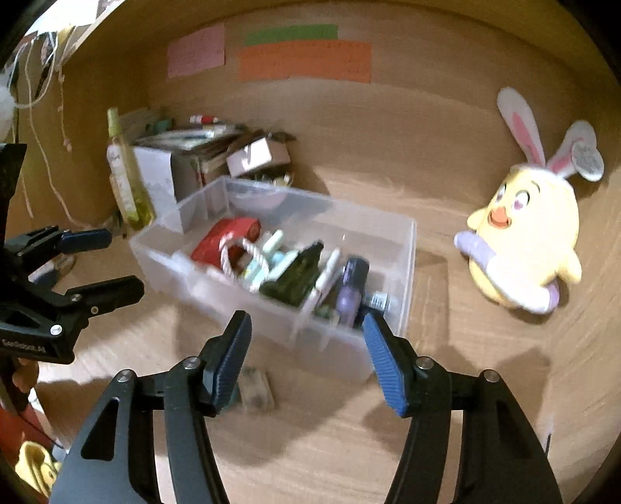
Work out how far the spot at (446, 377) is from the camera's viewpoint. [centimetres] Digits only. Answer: 6.3
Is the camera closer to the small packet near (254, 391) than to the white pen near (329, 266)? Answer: yes
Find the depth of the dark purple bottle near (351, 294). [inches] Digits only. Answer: 8.8
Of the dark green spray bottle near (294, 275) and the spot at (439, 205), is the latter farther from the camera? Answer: yes
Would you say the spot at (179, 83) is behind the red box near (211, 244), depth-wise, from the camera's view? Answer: yes
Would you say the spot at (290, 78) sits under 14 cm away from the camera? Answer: no
